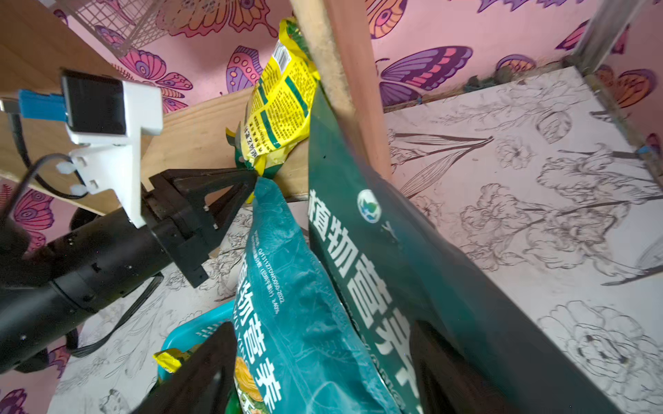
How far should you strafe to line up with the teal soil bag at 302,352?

Left: 0.017 m

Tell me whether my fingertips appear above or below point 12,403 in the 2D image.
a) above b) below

a

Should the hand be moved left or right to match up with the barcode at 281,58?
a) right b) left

b

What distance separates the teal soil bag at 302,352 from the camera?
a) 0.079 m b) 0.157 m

b

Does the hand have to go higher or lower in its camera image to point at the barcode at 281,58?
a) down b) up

b

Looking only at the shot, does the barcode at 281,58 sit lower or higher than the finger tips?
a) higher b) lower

a

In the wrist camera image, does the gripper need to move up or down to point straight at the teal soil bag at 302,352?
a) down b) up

a

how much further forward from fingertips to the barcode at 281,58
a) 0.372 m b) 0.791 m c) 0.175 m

c

